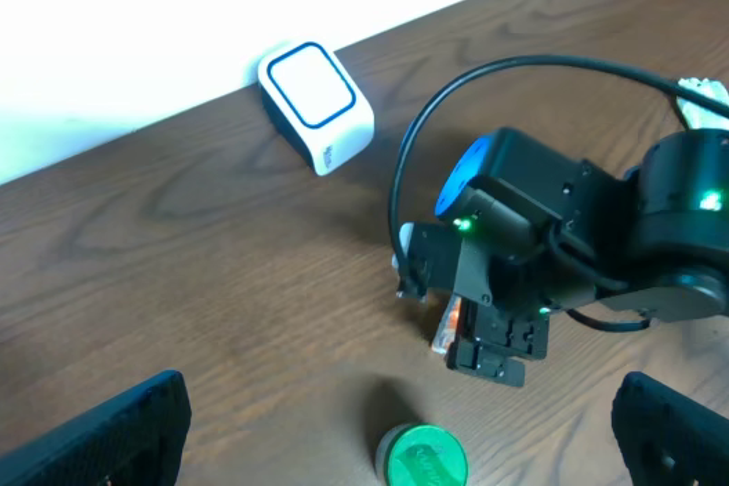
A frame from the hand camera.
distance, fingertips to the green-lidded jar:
297 mm
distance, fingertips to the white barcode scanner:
431 mm
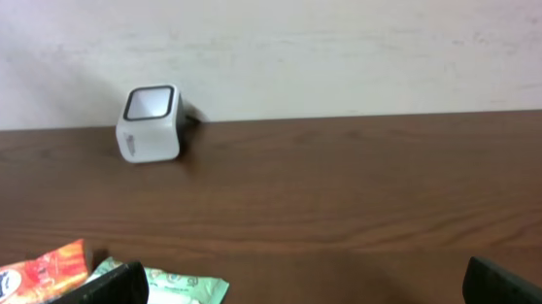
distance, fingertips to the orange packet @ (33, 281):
294 mm
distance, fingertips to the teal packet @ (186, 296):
195 mm
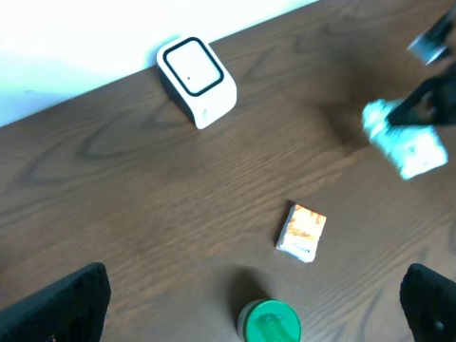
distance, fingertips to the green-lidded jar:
297 mm
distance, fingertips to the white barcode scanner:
428 mm
